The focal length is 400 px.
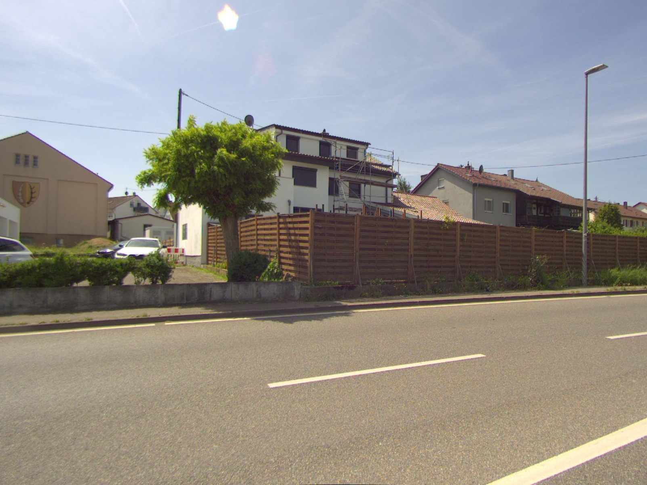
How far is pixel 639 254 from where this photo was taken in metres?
17.8

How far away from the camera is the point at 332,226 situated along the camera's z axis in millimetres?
10545

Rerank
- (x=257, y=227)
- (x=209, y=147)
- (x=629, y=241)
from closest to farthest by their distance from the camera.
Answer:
1. (x=209, y=147)
2. (x=257, y=227)
3. (x=629, y=241)

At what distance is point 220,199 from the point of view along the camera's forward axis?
10080 mm

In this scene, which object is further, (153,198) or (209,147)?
(153,198)

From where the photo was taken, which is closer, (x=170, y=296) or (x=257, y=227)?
(x=170, y=296)

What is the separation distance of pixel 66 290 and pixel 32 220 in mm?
46431

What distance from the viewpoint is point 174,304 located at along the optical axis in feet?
28.2

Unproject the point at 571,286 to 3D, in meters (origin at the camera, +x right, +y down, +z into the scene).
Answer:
(8.53, 1.46, 13.20)

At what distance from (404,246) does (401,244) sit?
142 millimetres

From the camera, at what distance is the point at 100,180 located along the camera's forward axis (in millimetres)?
49321

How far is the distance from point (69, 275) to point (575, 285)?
48.9 ft

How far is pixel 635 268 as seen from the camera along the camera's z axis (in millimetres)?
15953

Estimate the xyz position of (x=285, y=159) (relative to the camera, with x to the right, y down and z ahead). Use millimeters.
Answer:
(-2328, -5000, 25041)

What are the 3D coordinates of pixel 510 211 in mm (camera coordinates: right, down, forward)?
(19814, -3180, 41039)

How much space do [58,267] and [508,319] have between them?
9057 mm

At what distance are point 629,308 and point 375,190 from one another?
2234 cm

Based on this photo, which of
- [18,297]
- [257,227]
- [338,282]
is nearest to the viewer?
[18,297]

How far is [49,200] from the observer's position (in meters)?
46.6

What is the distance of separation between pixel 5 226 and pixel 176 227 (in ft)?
37.1

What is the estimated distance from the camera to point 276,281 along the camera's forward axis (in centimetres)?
981

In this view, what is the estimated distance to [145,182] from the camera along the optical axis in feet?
31.7
